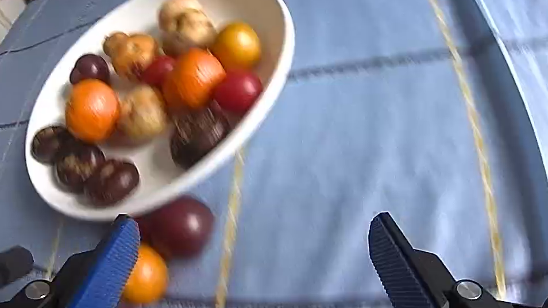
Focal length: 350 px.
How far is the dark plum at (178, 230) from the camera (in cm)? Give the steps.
Actual size: about 3.5 cm
Edge pixels: (167, 203), (191, 259)
Size in the image = sqrt((191 - 167)^2 + (259 - 203)^2) = 61 px
Depth = focal length * actual size / size in the image = 350 * 3.5 / 61 = 20.1 cm
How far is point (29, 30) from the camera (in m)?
0.532
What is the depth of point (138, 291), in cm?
17.9
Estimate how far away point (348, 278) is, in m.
0.173
